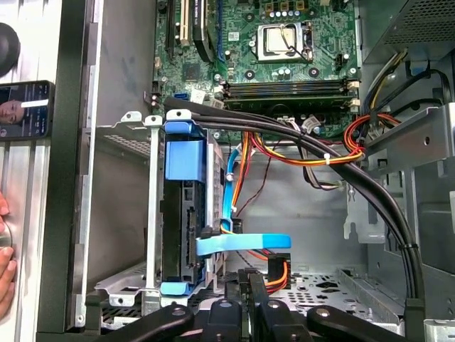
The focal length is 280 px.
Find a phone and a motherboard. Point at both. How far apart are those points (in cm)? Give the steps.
Phone: pixel (25, 101), depth ≈ 37.0 cm
Motherboard: pixel (279, 60), depth ≈ 32.8 cm
Difference across the image ≈ 33.1 cm
Depth difference = 37.0 - 32.8 = 4.2 cm
Straight-line distance = √(difference across the image² + depth difference²) = √(33.1² + 4.2²) = 33.4 cm
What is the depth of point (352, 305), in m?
0.211
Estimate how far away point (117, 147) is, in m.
0.259
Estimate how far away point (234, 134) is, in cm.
32.7
